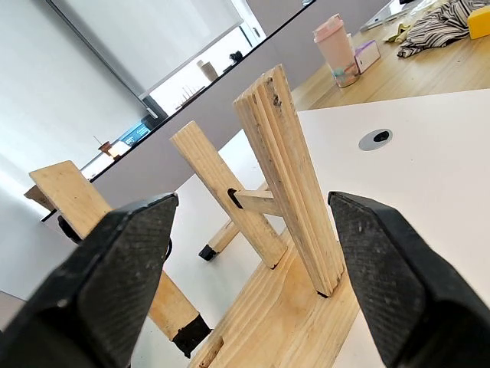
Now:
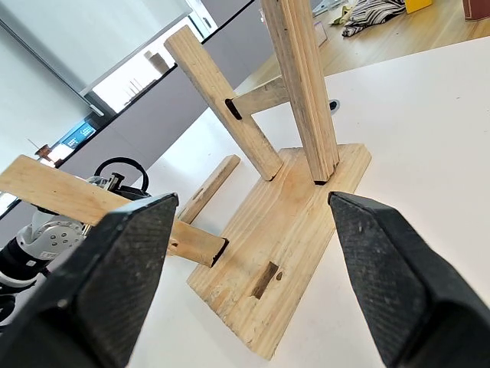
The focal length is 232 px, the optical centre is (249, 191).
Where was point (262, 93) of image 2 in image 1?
moved
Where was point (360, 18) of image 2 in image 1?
[418, 41]
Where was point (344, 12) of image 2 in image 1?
[401, 30]
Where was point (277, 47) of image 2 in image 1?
moved
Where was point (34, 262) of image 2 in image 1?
hidden
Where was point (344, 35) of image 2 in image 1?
[399, 56]
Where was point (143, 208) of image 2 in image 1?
on the gripper
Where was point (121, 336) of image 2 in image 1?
on the gripper
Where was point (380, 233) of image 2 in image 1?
on the gripper
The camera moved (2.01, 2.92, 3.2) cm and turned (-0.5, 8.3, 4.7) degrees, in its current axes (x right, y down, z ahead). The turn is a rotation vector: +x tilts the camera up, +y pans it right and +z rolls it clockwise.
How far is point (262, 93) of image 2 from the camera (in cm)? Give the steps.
In image 1: it moved, so can't triangulate
Depth ≈ 22.5 cm
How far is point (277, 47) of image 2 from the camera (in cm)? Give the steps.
In image 1: it moved, so can't triangulate
Depth ≈ 17.1 cm
